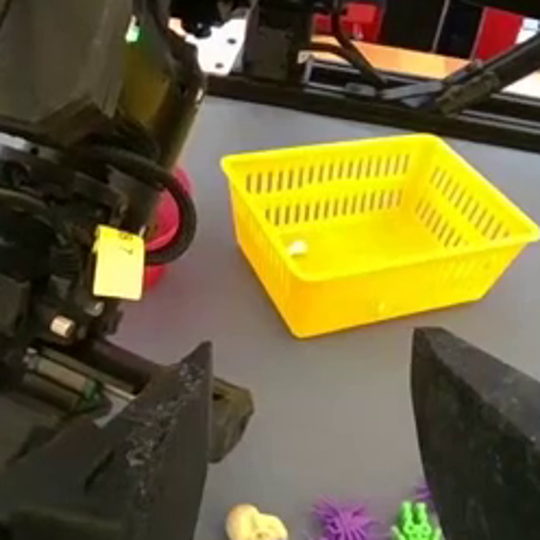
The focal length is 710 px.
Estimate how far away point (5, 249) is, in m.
0.20
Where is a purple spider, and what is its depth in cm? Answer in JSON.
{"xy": [347, 536], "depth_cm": 28.7}
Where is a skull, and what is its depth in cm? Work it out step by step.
Pixel: (255, 528)
Opposite edges: (227, 525), (284, 525)
Size in pixels = 284 - 227 = 57 px
Physical size ~ 2.3 cm
Depth = focal length * physical size / size in pixels = 710 * 2.3 / 57 = 28.6 cm
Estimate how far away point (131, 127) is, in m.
0.22
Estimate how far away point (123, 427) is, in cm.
7.1
